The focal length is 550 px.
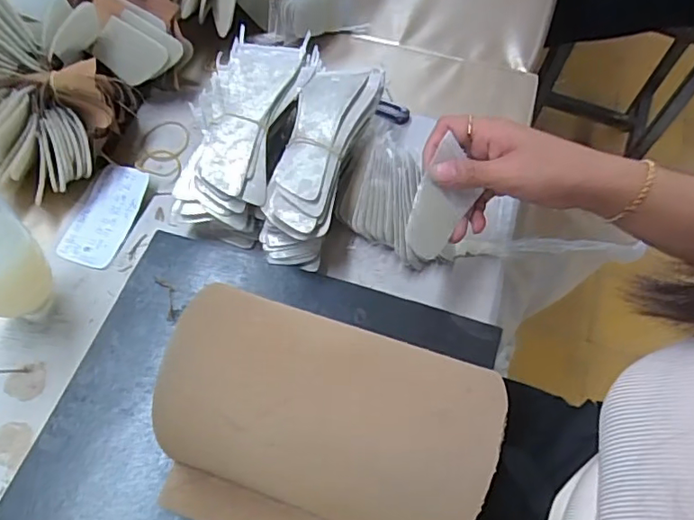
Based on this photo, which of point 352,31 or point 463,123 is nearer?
point 463,123

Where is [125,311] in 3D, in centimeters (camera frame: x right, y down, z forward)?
(-17.8, 4.2, 43.4)

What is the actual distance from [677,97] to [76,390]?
50.59 inches

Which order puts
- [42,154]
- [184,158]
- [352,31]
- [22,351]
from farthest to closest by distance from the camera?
[352,31], [184,158], [42,154], [22,351]

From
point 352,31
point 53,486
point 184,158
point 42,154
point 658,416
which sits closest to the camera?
point 658,416

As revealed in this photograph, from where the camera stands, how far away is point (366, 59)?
0.637 m

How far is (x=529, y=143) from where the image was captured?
1.331 ft

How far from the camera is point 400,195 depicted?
48.5cm

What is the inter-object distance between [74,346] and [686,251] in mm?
484

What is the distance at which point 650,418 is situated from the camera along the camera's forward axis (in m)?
0.270

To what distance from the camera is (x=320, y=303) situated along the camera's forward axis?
0.447m

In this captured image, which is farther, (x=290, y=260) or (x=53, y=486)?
(x=290, y=260)

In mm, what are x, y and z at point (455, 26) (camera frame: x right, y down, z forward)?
(128, -277, 682)

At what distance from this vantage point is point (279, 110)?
19.71 inches

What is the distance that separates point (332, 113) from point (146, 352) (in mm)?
255

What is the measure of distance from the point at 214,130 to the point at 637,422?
0.380 m

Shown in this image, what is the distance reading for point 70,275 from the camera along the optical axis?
0.472m

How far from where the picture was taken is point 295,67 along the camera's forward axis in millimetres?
518

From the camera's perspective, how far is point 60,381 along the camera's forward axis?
1.402ft

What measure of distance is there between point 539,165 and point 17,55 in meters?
0.446

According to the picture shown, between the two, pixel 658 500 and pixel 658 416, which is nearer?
pixel 658 500

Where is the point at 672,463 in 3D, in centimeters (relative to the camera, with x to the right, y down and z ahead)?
(14.6, 9.2, 24.5)

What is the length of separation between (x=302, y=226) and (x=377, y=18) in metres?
0.347
